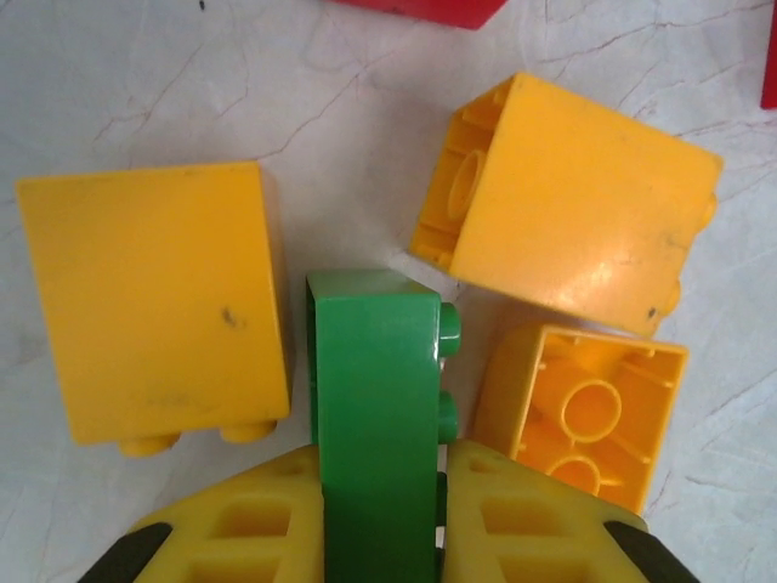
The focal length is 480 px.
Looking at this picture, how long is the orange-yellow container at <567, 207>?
0.047m
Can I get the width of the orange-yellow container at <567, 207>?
0.031m
